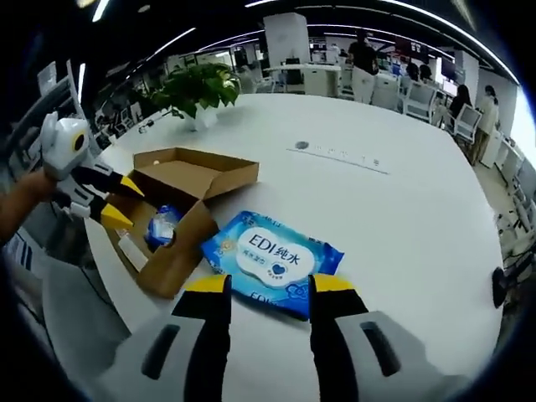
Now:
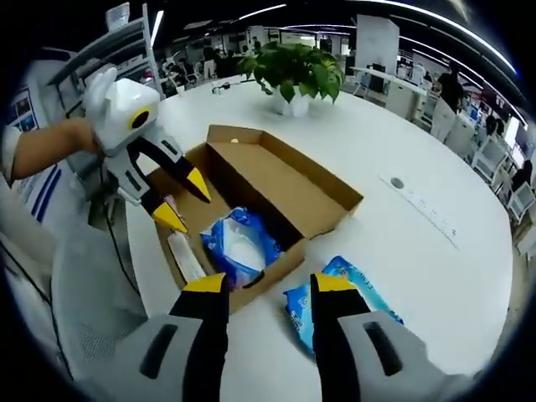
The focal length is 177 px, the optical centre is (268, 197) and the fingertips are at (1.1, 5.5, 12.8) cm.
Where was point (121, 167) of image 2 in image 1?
[70, 186]
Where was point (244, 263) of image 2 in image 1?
[168, 236]
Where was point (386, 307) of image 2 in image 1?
[302, 236]
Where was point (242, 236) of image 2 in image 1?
[167, 223]
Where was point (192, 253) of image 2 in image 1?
[135, 245]
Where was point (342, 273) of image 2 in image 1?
[250, 223]
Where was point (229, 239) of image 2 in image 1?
[159, 229]
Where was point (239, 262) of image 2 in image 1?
[166, 237]
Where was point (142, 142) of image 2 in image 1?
[82, 170]
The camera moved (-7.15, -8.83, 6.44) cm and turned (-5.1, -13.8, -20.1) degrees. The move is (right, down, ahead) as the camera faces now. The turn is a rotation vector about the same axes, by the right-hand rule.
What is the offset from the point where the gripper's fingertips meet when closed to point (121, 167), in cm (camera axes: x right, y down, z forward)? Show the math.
Match in image 1: (70, 186)
Lens distortion: too large to triangulate
Estimated depth ≈ 13.9 cm
Right of the camera ≈ -16.0 cm
Down from the camera ≈ -3.3 cm
From the fingertips = (right, down, depth) − fingertips = (-16.0, -3.3, 13.9) − (1.1, 5.5, 12.8) = (-17.1, -8.8, 1.1) cm
Between the fingers? no
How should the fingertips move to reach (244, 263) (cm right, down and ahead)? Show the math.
Match in image 1: (168, 236)
Lens distortion: large, but it has little effect on this depth
Corrected for the turn = (168, 236) rotated by (5.1, 13.8, 20.1) degrees = (214, 191)
Disparity in y = 191 − 263 = -72 px
Pixels from centre = 191 − 197 = -6 px
Depth = (focal length × move down − pixels from centre × move ahead) / disparity = (177 × (-8.83) − (-6) × 6.44) / (-72) = (-1562.91 − (-38.64)) / (-72) = -1524.27 / (-72) = 21.2 cm
Right of the camera ≈ -3.0 cm
Down from the camera ≈ 8.3 cm
From the fingertips = (right, down, depth) − fingertips = (-3.0, 8.3, 21.2) − (1.1, 5.5, 12.8) = (-4.1, 2.8, 8.4) cm
Between the fingers? no
